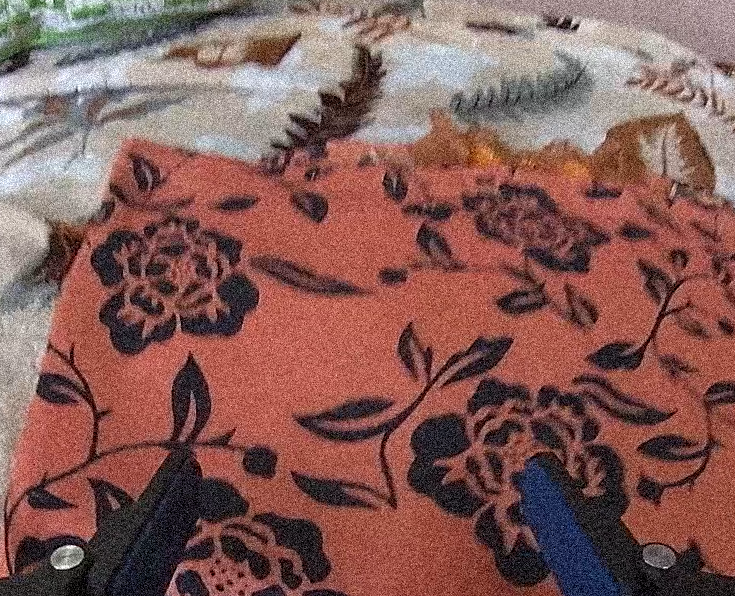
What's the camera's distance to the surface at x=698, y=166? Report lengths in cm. Around 34.7cm
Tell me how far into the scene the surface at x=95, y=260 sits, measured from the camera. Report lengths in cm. Around 18.6cm
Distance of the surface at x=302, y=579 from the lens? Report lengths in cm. Around 11.4cm
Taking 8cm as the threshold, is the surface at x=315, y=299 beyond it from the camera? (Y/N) Y
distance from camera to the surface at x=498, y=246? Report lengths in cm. Around 21.3cm
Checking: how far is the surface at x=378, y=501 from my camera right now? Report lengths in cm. Around 13.2cm
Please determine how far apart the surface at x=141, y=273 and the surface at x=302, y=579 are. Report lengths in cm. Around 13.6cm
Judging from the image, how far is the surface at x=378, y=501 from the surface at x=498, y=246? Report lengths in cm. Around 12.8cm
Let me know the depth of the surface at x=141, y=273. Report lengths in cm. Around 18.6cm
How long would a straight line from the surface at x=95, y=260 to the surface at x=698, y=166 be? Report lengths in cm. Around 45.2cm
